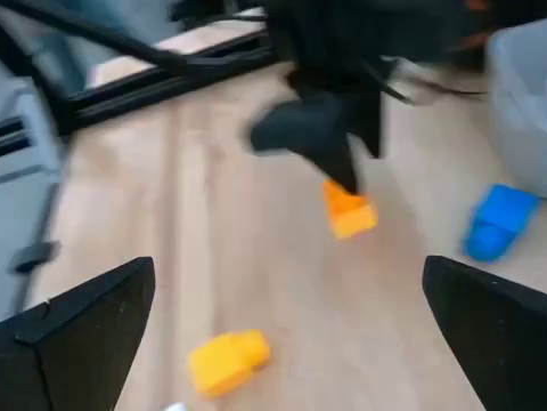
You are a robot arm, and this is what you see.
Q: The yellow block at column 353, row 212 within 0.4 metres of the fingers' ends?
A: yes
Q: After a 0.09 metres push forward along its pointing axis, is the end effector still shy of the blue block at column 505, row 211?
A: yes
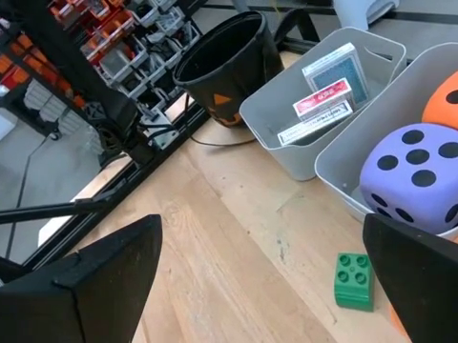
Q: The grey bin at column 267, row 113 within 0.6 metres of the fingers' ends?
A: yes
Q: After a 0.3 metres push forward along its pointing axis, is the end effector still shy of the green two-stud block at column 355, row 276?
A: no
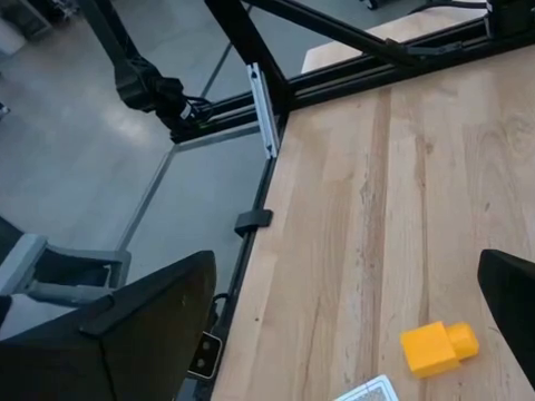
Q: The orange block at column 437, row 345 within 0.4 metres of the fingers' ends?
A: yes
